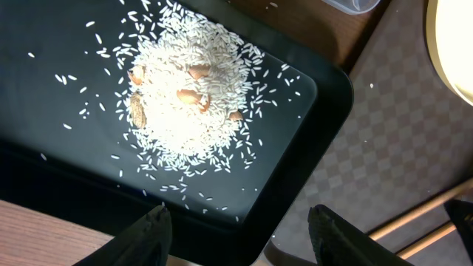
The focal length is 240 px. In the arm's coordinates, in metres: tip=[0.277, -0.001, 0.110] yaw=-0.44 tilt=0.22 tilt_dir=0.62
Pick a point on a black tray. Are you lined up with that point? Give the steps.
Black tray: pixel (61, 187)
Spot straight below the gripper: (222, 138)
Gap right in the picture ≈ -0.131 m
Gap up in the picture ≈ -0.037 m
Picture right, in the arm's axes = (cos(yaw), sin(yaw)) = (cos(-0.44), sin(-0.44)) = (0.905, -0.426)
Picture up, in the arm's axes = (-sin(yaw), cos(yaw)) = (0.426, 0.905)
Move = gap right * picture right + gap up * picture up = -0.131 * (0.905, -0.426) + (-0.037) * (0.426, 0.905) = (-0.134, 0.022) m
Goal = tip + move = (0.277, -0.001) + (-0.134, 0.022) = (0.143, 0.021) m
Distance to move = sqrt((-0.134)^2 + 0.022^2) = 0.136 m
Lined up (within 0.02 m)? 0.136 >= 0.02, so no
